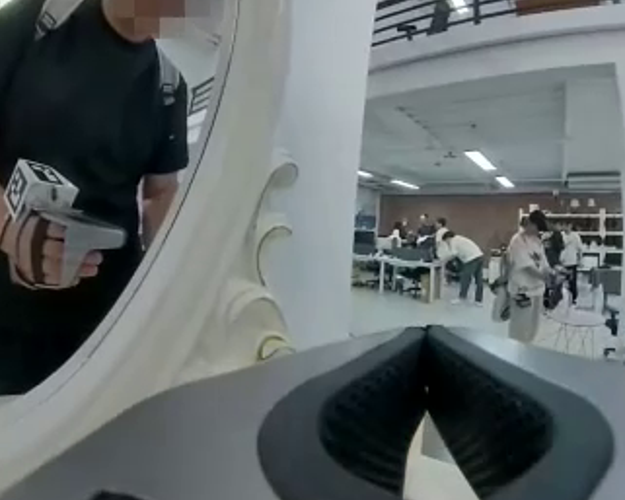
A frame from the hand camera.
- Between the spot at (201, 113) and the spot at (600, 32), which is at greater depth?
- The spot at (600, 32) lies farther out.
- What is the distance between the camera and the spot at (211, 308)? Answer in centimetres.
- It's 25.3 cm away.
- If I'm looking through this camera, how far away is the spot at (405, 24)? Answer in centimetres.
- I'd say 261.9 cm.
